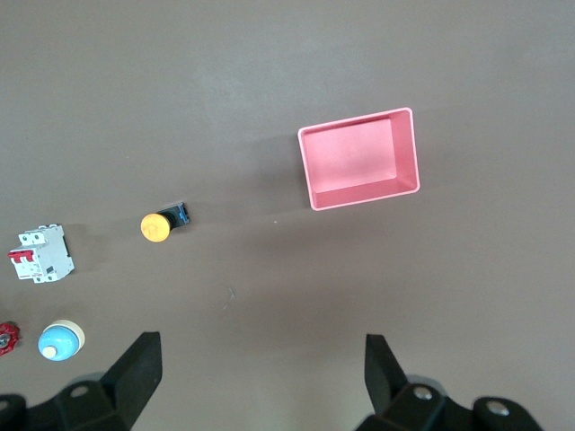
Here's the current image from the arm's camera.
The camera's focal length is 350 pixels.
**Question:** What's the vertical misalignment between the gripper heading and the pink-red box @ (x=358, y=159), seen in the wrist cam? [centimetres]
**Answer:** 10.3 up

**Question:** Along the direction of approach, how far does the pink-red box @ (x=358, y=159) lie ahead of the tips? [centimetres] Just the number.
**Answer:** 36.0

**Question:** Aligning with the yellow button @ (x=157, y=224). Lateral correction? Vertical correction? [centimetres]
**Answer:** 16.0 left and 1.5 up

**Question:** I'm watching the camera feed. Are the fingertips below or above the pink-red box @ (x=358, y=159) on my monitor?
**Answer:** below

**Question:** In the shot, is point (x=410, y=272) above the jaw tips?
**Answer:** yes

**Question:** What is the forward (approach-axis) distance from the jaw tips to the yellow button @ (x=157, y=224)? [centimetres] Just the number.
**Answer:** 29.7

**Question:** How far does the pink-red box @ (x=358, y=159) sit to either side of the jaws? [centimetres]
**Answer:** 11.6 right

